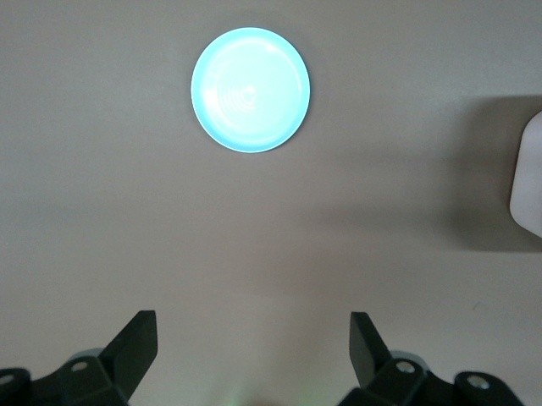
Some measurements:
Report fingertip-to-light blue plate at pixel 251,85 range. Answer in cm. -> approx. 43.8 cm
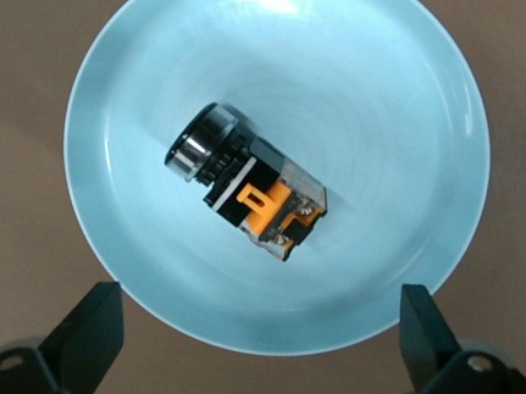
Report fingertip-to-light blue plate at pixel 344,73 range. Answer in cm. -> approx. 10.5 cm
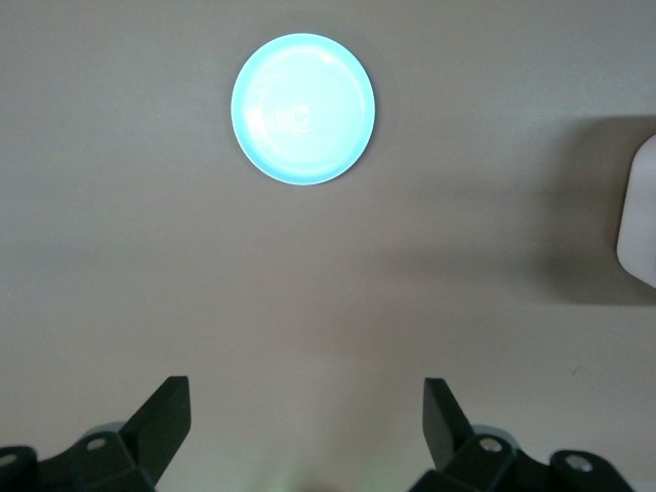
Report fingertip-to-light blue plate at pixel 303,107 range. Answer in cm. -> approx. 43.6 cm
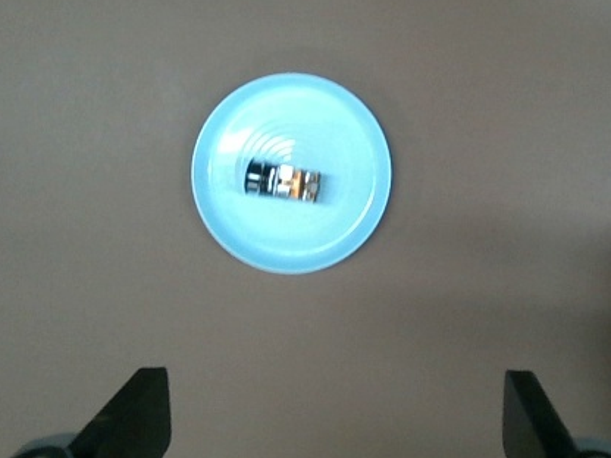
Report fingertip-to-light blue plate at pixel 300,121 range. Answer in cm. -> approx. 40.5 cm
